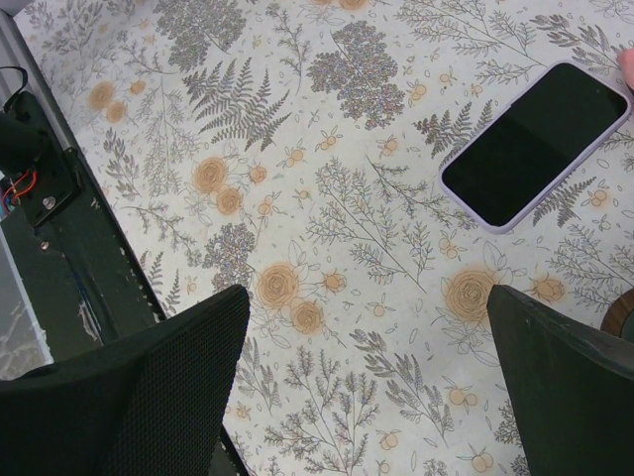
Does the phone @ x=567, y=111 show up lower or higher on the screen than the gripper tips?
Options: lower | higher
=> higher
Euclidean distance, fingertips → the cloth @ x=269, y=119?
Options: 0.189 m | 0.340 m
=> 0.340 m
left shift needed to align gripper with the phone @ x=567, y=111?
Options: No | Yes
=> No
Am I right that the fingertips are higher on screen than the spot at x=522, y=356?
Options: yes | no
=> yes
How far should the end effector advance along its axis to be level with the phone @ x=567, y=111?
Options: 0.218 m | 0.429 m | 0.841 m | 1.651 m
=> 0.218 m
